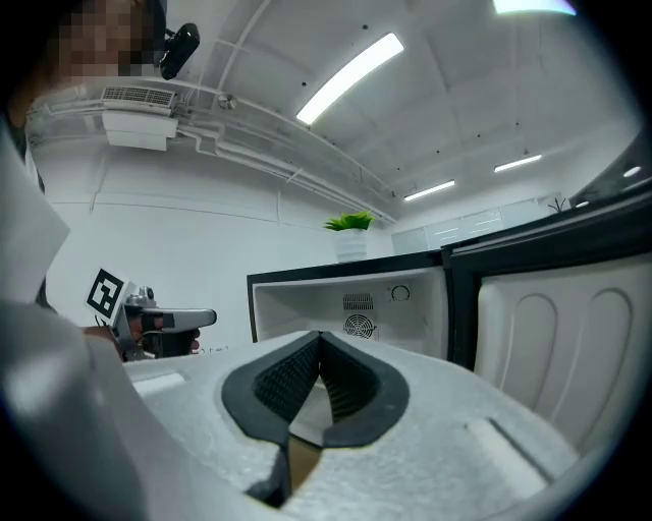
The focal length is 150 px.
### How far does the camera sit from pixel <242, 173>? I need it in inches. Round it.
81 inches.

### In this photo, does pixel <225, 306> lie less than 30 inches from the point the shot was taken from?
No.

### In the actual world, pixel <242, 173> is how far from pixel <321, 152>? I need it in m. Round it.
1.48 metres.

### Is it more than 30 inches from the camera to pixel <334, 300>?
No.

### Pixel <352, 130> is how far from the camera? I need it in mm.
2224 millimetres.

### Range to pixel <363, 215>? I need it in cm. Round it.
39 centimetres.

